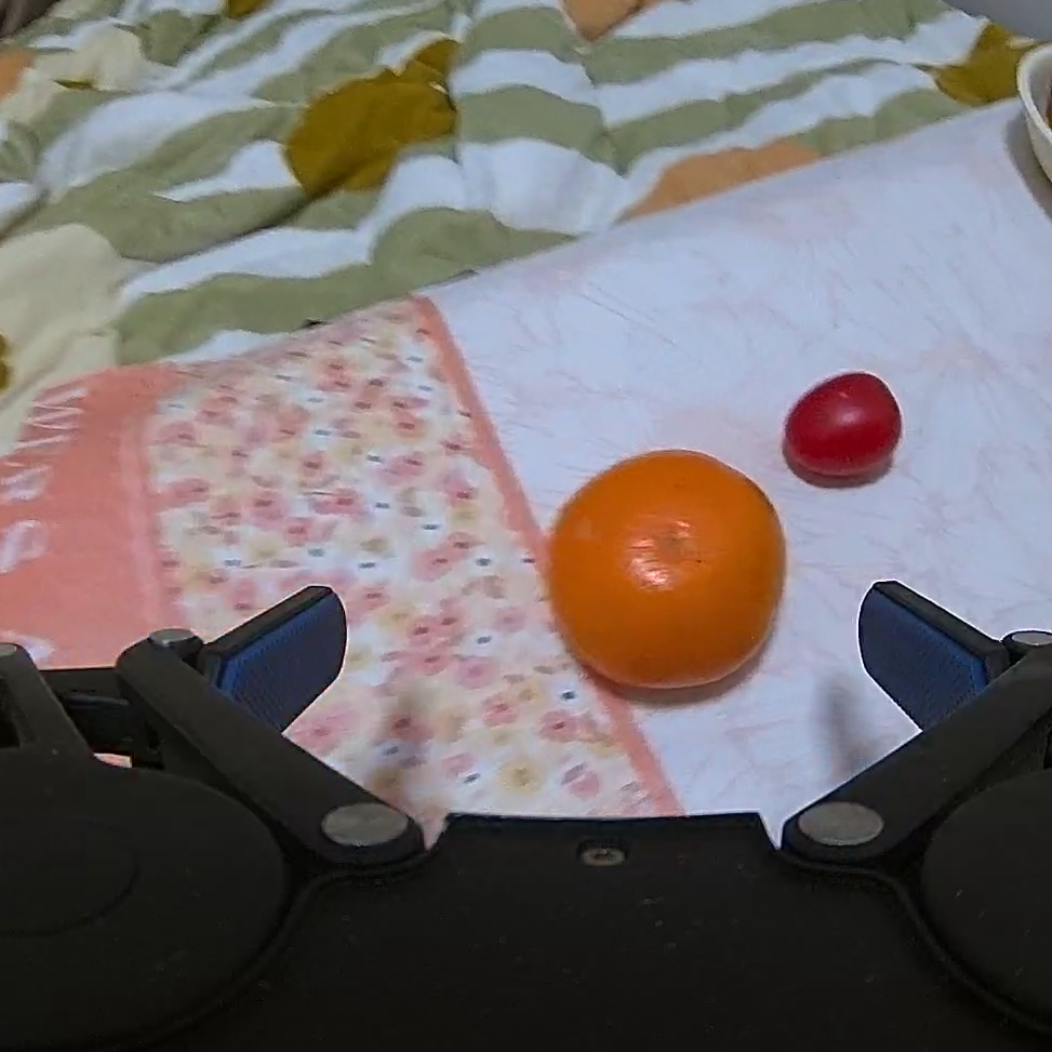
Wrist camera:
Q: For a vector drawn from the larger orange near 668,551 to the red tomato near 842,429 in image coordinates, does its horizontal component point left or right?
A: right
Q: If an outpainting tool extended the scene outward past the red tomato near 842,429, away from the larger orange near 668,551, which border would grow, left or right?
A: right
